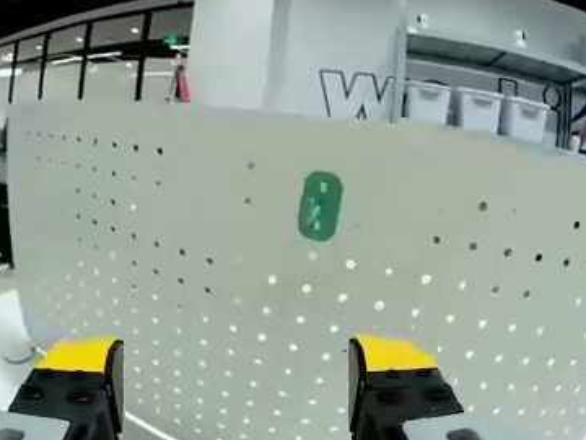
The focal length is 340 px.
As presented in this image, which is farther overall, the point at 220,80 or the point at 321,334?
the point at 220,80

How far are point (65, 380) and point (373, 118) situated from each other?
2.641m

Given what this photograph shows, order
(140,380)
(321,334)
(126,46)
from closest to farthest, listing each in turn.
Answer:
1. (321,334)
2. (140,380)
3. (126,46)

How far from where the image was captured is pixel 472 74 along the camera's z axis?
7.199 ft

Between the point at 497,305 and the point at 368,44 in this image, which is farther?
the point at 368,44

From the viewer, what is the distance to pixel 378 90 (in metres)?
2.439

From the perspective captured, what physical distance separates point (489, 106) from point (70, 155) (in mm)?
2115

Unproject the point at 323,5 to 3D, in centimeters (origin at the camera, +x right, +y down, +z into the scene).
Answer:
(30.5, -169.6, 238.1)

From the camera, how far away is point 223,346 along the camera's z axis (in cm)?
27.0

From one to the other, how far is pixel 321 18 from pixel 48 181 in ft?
8.761

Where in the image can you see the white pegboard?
[246, 300]

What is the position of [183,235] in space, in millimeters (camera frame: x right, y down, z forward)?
(-84, 13, 257)

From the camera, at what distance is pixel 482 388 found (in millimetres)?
214

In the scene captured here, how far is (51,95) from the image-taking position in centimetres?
379.7

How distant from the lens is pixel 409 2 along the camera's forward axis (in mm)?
2212

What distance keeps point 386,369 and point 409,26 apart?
2.117 m

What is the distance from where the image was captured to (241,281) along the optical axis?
25.1 centimetres

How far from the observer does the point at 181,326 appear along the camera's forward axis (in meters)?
0.280
